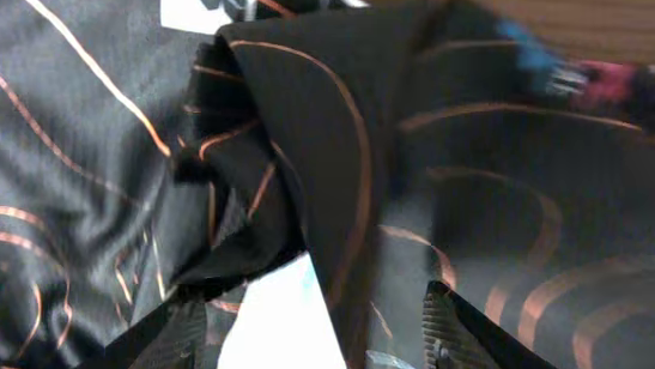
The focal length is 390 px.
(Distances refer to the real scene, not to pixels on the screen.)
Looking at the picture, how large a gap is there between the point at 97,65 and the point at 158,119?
0.02 metres

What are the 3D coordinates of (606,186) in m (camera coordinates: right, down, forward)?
(0.070, 0.000, 0.100)

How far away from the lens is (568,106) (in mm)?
97

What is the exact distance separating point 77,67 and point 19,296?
7.9cm

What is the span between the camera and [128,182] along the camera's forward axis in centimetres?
10.4

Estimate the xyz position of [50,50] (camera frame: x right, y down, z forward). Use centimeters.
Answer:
(-7.2, -3.5, 9.6)

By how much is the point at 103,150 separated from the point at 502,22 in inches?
4.22

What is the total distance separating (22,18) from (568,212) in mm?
149

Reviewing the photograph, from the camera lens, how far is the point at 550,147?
3.90 inches

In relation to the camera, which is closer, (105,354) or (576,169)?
(105,354)

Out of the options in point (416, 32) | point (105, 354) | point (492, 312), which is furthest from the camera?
point (492, 312)

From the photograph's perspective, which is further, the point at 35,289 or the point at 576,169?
the point at 35,289

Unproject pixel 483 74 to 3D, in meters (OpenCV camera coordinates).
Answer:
(0.038, -0.027, 0.096)

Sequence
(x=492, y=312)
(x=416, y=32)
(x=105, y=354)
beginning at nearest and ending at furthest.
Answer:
(x=105, y=354) < (x=416, y=32) < (x=492, y=312)

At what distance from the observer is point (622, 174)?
0.10 m

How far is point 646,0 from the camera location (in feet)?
0.30

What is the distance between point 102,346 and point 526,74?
154 mm

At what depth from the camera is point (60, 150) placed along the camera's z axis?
0.10 m

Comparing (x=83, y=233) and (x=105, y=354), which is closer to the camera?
(x=105, y=354)

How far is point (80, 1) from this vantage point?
9.2cm

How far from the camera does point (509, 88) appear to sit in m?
0.10

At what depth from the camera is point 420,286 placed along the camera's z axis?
11.1cm
